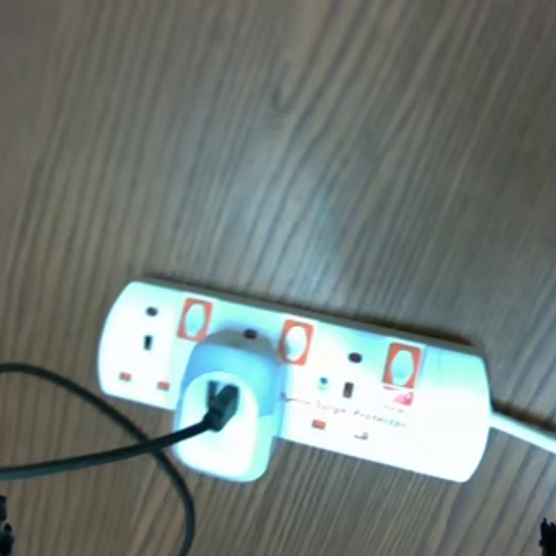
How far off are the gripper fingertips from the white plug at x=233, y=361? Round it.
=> approximately 0.16 m
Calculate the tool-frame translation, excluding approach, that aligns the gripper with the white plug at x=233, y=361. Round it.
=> left 0.03 m, down 0.06 m
